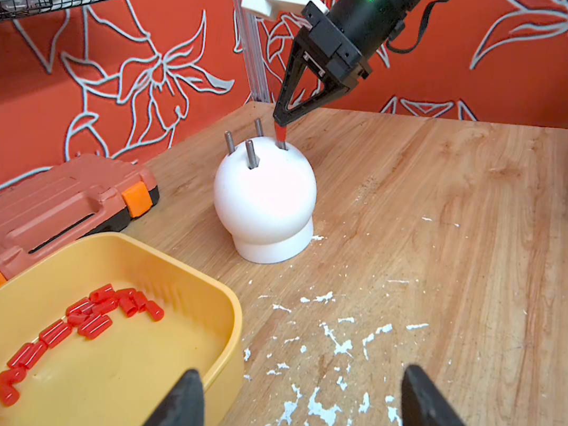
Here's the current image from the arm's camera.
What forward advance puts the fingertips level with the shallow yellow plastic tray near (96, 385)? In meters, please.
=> Around 0.137 meters.
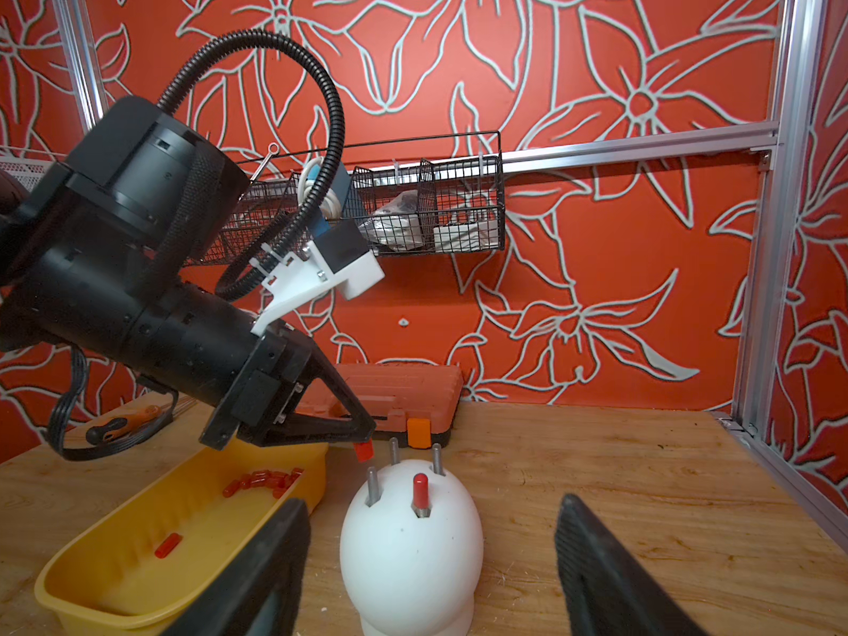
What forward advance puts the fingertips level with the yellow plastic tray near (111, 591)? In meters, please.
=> Around 0.129 meters.
